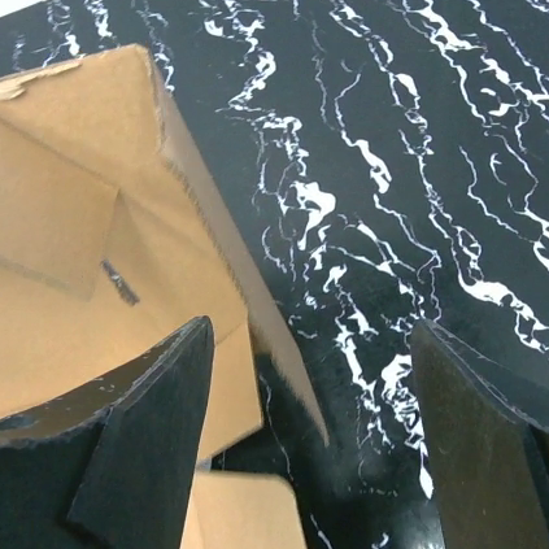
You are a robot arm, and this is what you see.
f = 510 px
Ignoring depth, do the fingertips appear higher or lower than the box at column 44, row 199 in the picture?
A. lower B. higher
A
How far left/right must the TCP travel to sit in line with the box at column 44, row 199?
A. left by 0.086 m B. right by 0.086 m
A
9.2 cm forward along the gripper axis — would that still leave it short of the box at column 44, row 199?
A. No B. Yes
A
